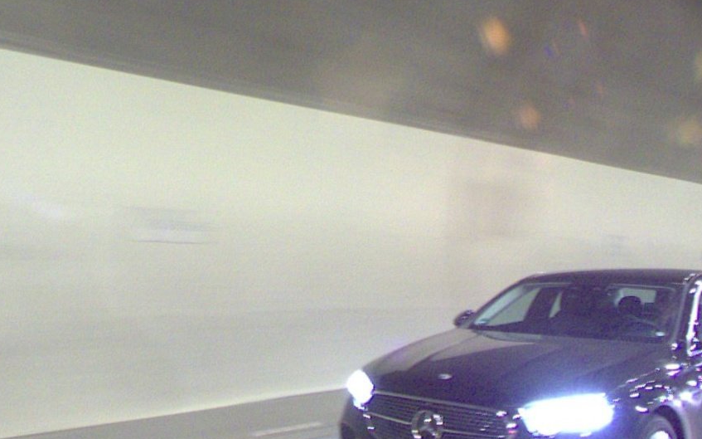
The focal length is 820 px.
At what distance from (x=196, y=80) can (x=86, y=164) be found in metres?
1.39

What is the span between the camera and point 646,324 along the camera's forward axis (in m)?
6.68

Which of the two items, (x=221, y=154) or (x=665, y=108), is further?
(x=665, y=108)

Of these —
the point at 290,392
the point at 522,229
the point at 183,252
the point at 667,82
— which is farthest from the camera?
the point at 667,82

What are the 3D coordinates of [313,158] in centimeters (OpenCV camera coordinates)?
(-44, -65, 919)

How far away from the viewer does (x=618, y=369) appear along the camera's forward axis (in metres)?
4.64

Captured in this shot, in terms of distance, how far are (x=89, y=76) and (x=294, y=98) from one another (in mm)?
2521

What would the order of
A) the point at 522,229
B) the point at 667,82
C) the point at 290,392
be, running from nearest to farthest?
the point at 290,392 → the point at 522,229 → the point at 667,82

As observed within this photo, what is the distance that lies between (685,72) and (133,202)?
10.8 m

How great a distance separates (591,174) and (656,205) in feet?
9.30

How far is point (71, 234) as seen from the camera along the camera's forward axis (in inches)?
269

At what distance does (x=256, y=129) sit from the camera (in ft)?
27.7

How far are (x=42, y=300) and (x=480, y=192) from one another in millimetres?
6925

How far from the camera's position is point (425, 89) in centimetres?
1036

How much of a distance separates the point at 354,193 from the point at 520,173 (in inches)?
143

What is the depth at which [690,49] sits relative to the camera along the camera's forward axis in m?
14.5

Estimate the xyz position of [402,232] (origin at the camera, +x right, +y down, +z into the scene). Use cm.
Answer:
(60, 16, 1050)

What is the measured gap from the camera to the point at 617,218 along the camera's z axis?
15231 millimetres

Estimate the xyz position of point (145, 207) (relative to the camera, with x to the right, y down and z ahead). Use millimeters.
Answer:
(-1915, -116, 7458)

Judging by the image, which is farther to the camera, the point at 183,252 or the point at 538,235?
the point at 538,235

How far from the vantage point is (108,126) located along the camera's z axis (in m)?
7.10

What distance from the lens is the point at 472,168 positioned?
11.6 m

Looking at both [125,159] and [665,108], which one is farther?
[665,108]
